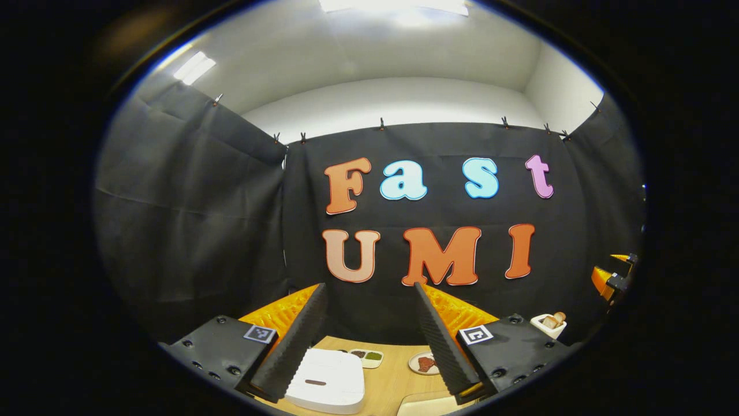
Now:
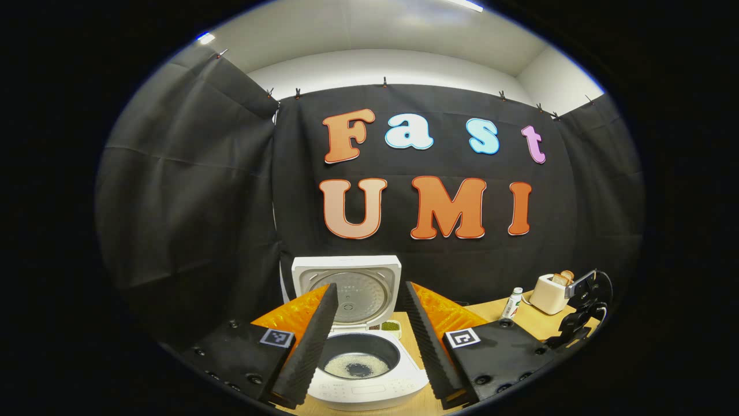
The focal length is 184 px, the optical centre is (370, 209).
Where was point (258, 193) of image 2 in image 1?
[269, 238]
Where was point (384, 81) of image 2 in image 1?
[381, 122]
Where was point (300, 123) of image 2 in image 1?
[306, 169]
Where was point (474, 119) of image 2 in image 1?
[471, 159]
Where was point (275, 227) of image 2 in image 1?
[285, 267]
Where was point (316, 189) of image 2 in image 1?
[320, 237]
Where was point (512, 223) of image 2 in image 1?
[511, 267]
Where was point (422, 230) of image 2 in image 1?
[413, 278]
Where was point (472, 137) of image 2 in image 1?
[468, 181]
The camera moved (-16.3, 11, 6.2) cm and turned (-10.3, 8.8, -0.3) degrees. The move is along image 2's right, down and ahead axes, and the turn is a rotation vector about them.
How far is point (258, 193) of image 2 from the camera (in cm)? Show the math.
Same point in image 1: (269, 238)
Lens distortion: too large to triangulate
Estimated depth: about 77.8 cm
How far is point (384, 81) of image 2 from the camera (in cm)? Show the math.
Same point in image 1: (381, 122)
Lens distortion: too large to triangulate
Estimated depth: about 90.0 cm
